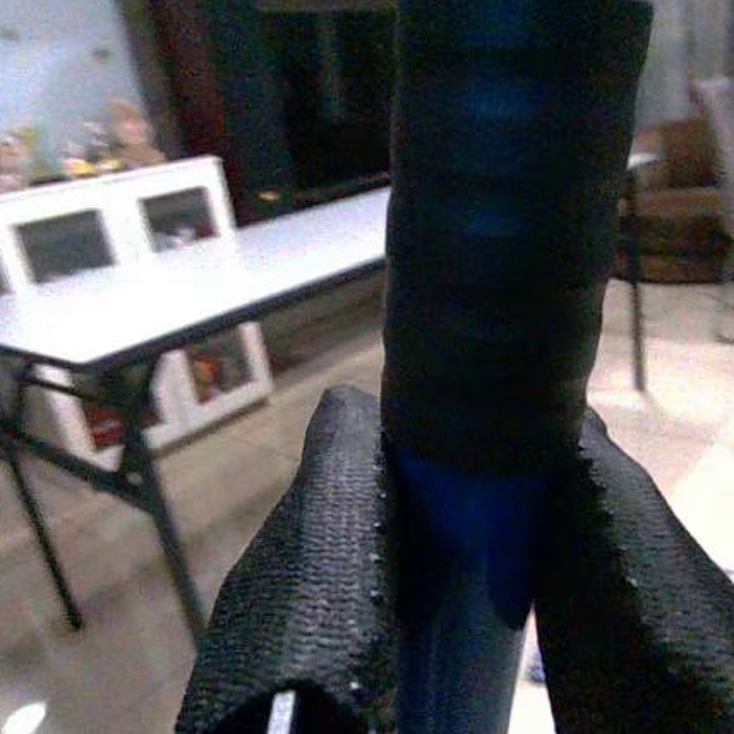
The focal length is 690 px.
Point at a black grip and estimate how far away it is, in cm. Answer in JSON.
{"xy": [518, 60], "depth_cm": 5.9}
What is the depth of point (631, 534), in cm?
6.9
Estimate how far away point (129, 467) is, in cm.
97.9
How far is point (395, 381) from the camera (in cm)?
7.5
